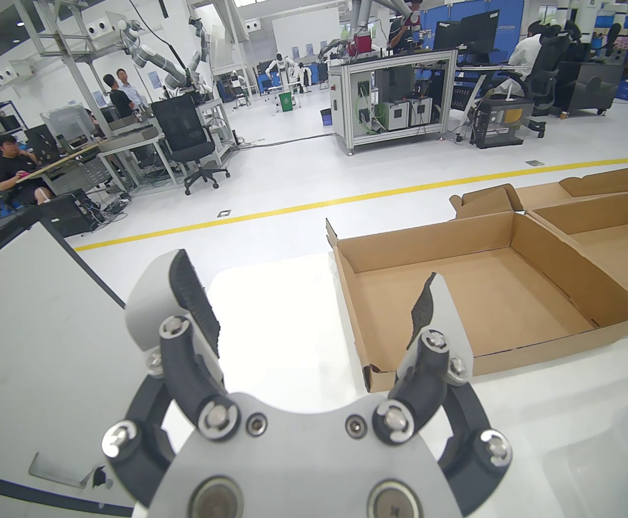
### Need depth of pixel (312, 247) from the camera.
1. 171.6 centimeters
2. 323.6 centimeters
1.

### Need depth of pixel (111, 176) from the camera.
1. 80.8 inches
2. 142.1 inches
2.

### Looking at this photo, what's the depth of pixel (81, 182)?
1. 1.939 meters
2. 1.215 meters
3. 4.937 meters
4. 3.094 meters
4.

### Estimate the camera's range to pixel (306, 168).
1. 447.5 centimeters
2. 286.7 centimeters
2.

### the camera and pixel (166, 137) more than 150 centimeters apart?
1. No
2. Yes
2.

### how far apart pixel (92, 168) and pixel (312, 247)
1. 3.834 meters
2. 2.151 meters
1.

